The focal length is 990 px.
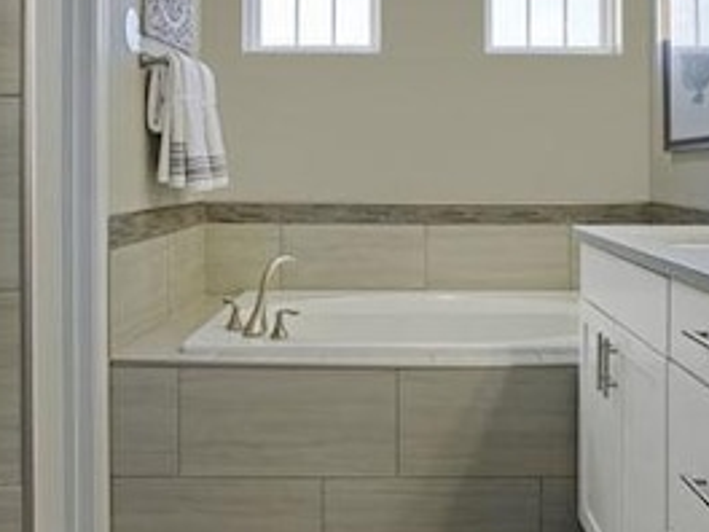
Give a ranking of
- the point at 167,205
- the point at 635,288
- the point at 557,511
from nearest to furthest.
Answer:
1. the point at 635,288
2. the point at 557,511
3. the point at 167,205

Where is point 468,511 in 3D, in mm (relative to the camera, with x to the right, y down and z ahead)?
(320, 680, 2803)

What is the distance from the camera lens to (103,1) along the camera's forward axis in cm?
276

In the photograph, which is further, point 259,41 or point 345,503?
point 259,41

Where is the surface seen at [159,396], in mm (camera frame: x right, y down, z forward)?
(-538, 358, 2814)

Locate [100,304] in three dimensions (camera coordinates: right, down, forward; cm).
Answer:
(-69, 10, 276)

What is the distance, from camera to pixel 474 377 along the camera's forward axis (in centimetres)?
280

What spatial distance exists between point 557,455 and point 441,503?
1.14 feet

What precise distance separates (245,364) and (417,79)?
1.70 metres

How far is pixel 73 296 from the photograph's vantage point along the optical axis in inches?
107

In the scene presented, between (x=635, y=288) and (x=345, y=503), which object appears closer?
(x=635, y=288)

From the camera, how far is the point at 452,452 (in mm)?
2803

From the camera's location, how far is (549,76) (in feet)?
13.2

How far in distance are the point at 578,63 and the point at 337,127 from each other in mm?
1030

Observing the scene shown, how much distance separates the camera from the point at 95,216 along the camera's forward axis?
9.01 feet

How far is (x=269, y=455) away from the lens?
111 inches

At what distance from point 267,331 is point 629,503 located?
61.9 inches

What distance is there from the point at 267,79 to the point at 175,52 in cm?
77

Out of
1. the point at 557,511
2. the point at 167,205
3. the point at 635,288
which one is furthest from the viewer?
the point at 167,205

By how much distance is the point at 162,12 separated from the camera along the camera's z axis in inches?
132

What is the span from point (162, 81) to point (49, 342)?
171 cm

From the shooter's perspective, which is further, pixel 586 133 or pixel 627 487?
pixel 586 133

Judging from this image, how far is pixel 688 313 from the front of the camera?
1658 mm
